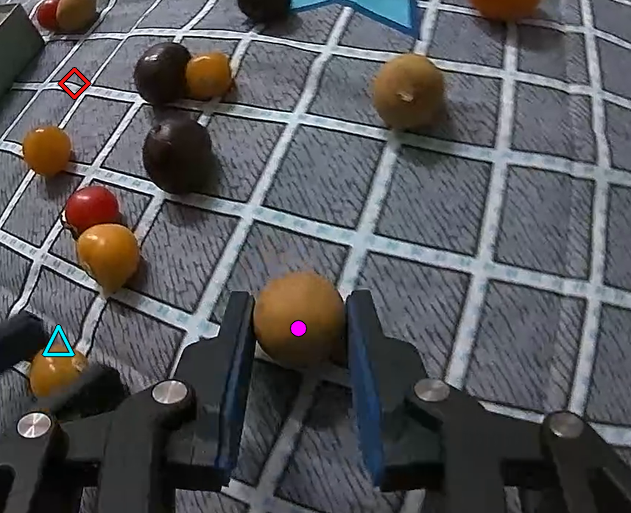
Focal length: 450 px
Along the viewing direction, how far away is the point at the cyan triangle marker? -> 145 millimeters
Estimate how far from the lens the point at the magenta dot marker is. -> 110 millimeters
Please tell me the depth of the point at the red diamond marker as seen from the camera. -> 202 millimeters
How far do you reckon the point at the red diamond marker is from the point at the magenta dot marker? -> 186 millimeters
